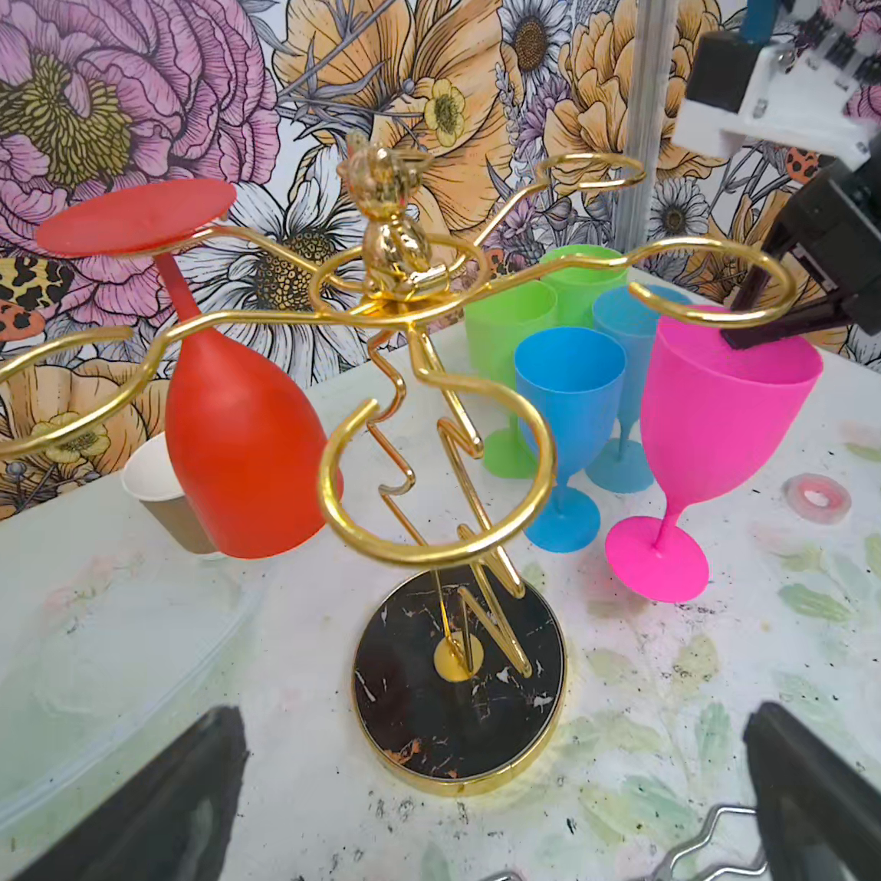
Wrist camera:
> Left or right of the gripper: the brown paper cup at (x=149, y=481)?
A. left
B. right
A
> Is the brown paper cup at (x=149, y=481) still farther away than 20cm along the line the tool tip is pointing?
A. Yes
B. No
A
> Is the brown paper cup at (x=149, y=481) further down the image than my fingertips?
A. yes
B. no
B
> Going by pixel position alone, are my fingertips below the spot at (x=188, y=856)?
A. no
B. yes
A
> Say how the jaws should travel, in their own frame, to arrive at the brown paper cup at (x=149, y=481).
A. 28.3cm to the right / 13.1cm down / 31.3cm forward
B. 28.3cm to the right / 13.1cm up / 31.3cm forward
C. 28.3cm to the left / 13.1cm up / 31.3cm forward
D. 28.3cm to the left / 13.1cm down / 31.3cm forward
D
